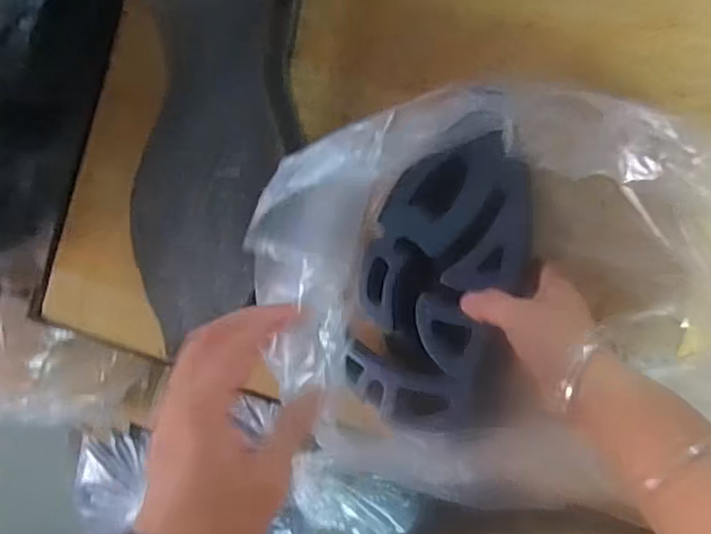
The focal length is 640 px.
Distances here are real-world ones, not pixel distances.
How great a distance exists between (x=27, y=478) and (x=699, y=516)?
1805 millimetres

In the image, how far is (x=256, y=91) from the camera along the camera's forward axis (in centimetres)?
47.4

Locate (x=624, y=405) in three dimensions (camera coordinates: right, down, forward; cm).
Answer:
(13.4, 6.9, 30.2)

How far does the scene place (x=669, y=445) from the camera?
286 mm

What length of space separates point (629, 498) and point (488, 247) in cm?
18.9

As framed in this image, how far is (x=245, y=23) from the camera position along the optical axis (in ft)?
1.566

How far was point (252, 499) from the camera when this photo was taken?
271 mm

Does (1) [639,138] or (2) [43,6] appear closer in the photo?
(1) [639,138]

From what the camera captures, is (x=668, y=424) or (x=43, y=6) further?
(x=43, y=6)

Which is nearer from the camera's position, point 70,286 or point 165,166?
point 165,166

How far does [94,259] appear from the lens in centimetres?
55.0

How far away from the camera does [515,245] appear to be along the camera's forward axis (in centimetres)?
41.9

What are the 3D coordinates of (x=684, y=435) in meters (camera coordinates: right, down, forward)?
(0.156, 0.080, 0.284)

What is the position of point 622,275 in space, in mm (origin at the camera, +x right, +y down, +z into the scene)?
(194, 8, 450)

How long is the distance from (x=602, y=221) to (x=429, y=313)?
14.4 centimetres

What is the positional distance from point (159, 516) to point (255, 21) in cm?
34.8

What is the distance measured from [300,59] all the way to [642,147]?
0.268m

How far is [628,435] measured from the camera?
0.978 ft

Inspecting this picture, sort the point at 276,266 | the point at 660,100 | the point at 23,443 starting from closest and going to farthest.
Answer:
1. the point at 276,266
2. the point at 660,100
3. the point at 23,443

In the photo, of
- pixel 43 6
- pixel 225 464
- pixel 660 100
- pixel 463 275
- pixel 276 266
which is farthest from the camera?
pixel 43 6

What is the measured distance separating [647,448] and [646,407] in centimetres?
2.0

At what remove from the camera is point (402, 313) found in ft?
1.491

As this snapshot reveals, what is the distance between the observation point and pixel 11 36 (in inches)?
20.26
